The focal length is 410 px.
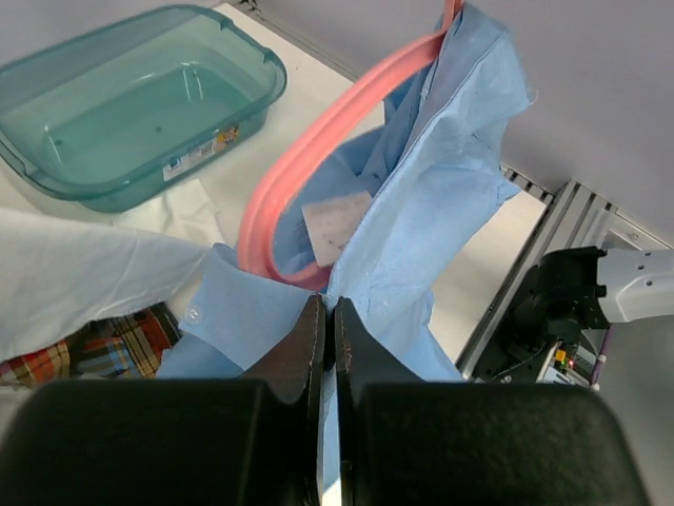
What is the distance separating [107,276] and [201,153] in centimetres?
27.4

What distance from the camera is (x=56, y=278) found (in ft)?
0.916

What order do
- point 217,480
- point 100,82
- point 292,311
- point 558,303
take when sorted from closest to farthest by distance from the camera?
1. point 217,480
2. point 292,311
3. point 558,303
4. point 100,82

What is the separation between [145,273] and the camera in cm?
36.6

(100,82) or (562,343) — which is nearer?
(562,343)

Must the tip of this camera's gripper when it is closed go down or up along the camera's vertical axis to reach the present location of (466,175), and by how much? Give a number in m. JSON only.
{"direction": "up", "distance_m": 0.064}

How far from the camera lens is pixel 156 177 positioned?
1.694 ft

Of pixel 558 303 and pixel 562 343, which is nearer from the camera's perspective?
pixel 558 303

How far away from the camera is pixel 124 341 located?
0.427 metres

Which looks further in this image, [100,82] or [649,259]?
[100,82]

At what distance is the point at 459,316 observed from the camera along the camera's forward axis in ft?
1.775

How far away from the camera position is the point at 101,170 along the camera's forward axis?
1.851 ft

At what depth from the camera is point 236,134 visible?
58.5cm

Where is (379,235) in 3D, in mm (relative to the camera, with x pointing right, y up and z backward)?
(16, 9, -165)

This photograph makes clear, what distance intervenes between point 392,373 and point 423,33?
2.431ft

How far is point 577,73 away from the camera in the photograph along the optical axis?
0.592 m

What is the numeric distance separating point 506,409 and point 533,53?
71.4 centimetres

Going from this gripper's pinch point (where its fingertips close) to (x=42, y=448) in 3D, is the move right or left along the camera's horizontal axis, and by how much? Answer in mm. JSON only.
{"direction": "left", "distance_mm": 20}

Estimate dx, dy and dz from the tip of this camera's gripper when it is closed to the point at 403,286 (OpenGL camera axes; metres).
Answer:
(0.033, 0.005, -0.048)

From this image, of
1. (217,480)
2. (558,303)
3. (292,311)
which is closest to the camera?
(217,480)

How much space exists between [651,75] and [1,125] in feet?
2.716

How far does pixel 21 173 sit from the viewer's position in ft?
1.479

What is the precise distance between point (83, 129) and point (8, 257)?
0.443 m

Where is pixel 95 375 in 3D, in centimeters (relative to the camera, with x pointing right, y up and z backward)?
(-24.1, -11.8, -40.3)

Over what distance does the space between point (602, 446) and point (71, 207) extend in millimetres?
617

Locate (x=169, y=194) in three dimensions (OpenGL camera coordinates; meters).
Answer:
(-0.231, 0.085, -0.558)

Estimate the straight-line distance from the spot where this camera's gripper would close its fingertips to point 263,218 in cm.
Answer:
4.4
